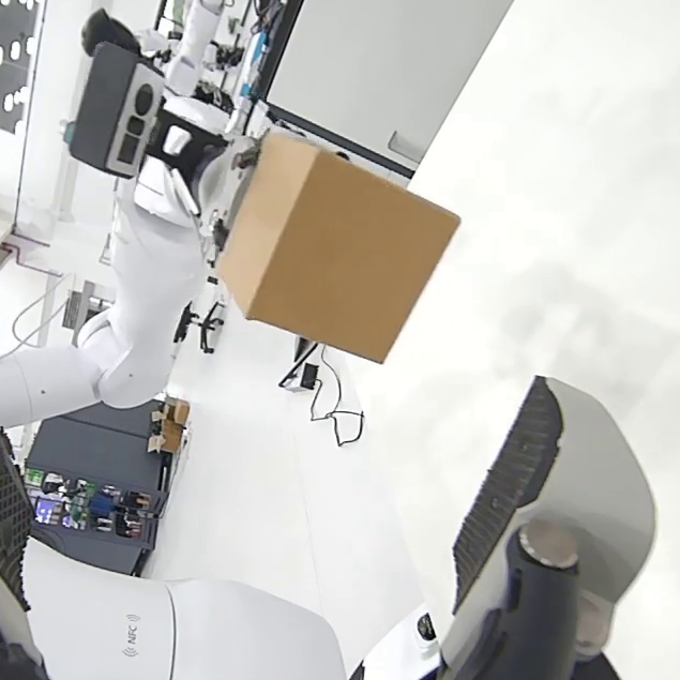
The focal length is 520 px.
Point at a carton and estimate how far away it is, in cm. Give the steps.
Pixel: (334, 247)
Endpoints: (279, 328), (364, 167)
Span in pixels = √((364 − 279)² + (328 − 167)²) = 182 px
Actual span ≈ 8.2 cm
Depth = focal length × actual span / span in pixels = 520 × 8.2 / 182 = 23.4 cm
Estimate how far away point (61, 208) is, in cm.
614.3
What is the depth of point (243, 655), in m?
0.46
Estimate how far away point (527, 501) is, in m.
0.09
